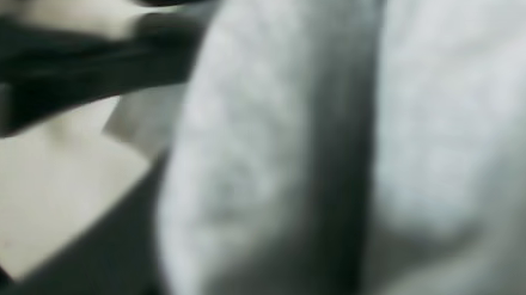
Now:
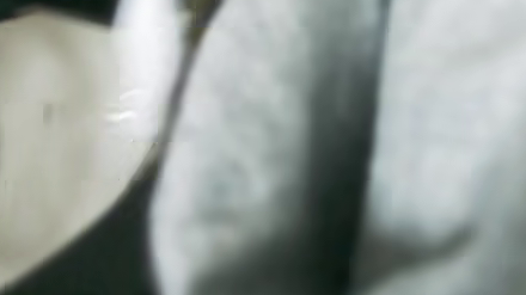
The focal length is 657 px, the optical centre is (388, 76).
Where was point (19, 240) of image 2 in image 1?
[37, 224]
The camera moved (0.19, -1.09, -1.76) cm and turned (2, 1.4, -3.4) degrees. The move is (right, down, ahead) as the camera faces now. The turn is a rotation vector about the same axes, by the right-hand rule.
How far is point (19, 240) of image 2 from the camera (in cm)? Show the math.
Same point in image 1: (37, 224)
Lens distortion: small
Corrected for the turn = (37, 224) rotated by (-2, -1.4, 3.4) degrees = (4, 228)
Disparity in x = 4 - 19 = -15 px
Pixels from centre = 4 - 388 = -384 px
Depth = (focal length * move right - pixels from centre * move ahead) / disparity = (657 * 0.19 - (-384) * (-1.76)) / (-15) = (124.83 - 675.84) / (-15) = -551.01 / (-15) = 36.7 cm
